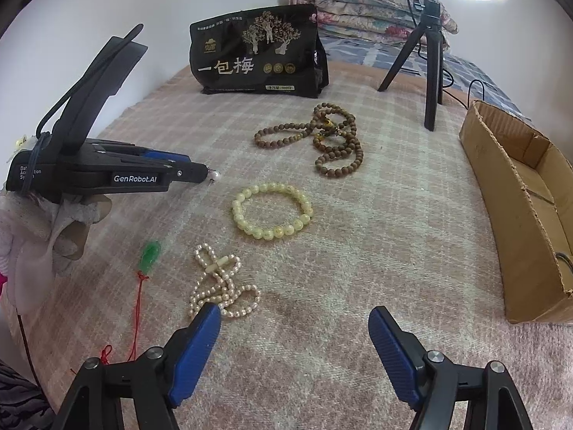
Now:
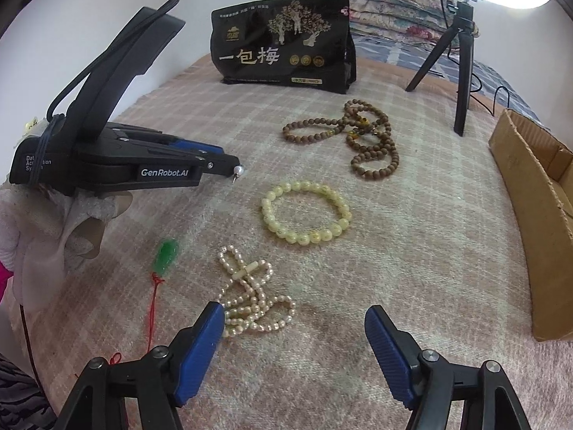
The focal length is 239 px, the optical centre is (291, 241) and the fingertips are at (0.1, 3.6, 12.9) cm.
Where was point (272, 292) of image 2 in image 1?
[240, 282]
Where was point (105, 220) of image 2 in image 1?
[87, 223]
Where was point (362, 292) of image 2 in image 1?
[322, 279]
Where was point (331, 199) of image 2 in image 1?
[295, 198]
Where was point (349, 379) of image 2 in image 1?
[311, 360]
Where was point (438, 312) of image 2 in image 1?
[399, 297]
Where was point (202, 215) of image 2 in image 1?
[181, 218]
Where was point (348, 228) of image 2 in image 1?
[310, 222]
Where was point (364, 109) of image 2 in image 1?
[331, 111]
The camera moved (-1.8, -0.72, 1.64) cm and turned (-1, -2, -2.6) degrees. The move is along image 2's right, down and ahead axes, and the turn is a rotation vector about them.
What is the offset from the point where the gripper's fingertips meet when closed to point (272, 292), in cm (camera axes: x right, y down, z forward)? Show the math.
In image 1: (240, 282)
Lens distortion: small
With the camera's turn undone = (240, 282) rotated by (1, 2, 2.6) degrees = (247, 275)
Shift in x = 247 - 272 = -25 px
Pixels from centre = 247 - 291 = -44 px
Depth = (focal length × move right - pixels from centre × move ahead) / shift = (239 × (-1.8) - (-44) × 1.64) / (-25) = (-430.2 - (-72.16)) / (-25) = -358.04 / (-25) = 14.3 cm
Right of the camera = (x - centre x) × depth / focal length = (272 - 291) × 14.3 / 239 = -1.1 cm
Down from the camera = (y - centre y) × depth / focal length = (292 - 241) × 14.3 / 239 = 3.1 cm
From the fingertips = (right, down, depth) - fingertips = (-1.1, 3.1, 14.3) - (0.1, 3.6, 12.9) = (-1.2, -0.5, 1.4) cm
Between the fingers? maybe
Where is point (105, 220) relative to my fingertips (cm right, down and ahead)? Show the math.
In image 1: (87, 223)
Lens distortion: too large to triangulate
Depth by eye ≈ 11.5 cm
Right of the camera ≈ -11.6 cm
Down from the camera ≈ -1.3 cm
From the fingertips = (right, down, depth) - fingertips = (-11.6, -1.3, 11.5) - (0.1, 3.6, 12.9) = (-11.7, -4.9, -1.4) cm
Between the fingers? no
